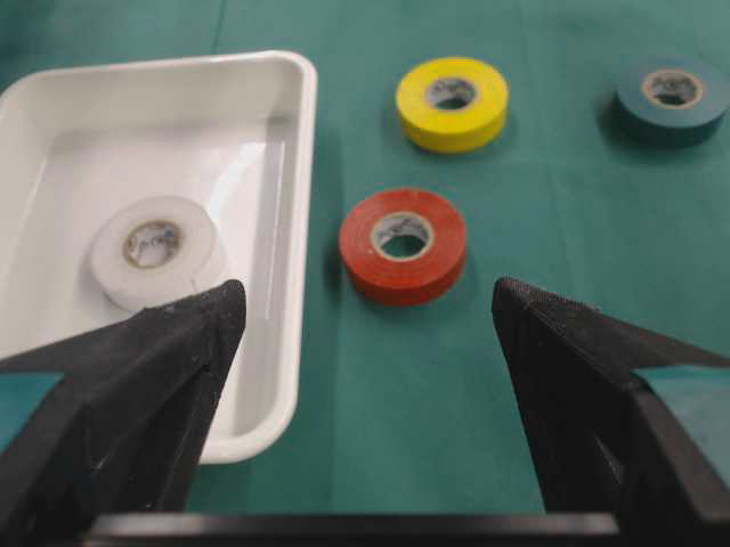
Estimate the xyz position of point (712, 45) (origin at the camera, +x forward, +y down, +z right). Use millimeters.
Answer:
(523, -161, 259)

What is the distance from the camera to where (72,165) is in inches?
20.39

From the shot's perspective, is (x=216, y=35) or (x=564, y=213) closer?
(x=564, y=213)

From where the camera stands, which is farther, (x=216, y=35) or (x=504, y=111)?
(x=216, y=35)

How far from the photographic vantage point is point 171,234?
1.465 ft

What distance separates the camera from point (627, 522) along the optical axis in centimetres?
9.3

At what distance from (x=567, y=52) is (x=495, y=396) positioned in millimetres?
285

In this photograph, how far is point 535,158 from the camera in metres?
0.476

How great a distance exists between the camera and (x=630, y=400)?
9.3 cm

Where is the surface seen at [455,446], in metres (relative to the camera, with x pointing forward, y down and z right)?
(0.367, 0.091, 0.050)

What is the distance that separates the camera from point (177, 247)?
43.8 centimetres

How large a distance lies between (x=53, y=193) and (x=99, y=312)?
11.7cm

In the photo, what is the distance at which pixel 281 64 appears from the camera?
49.4 cm

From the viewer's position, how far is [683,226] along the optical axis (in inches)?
17.02

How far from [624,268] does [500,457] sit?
138mm

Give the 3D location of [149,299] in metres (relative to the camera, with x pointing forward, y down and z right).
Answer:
(0.420, 0.019, -0.119)

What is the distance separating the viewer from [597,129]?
48.5 centimetres

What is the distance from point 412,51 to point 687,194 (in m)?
0.228

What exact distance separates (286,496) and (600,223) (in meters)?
0.243

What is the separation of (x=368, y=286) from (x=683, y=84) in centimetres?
26.0

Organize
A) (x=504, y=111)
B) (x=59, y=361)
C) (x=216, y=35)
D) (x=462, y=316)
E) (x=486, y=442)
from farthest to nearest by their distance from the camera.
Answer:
1. (x=216, y=35)
2. (x=504, y=111)
3. (x=462, y=316)
4. (x=486, y=442)
5. (x=59, y=361)

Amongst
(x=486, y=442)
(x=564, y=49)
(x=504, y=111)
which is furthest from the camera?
(x=564, y=49)

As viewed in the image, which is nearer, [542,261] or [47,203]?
[542,261]
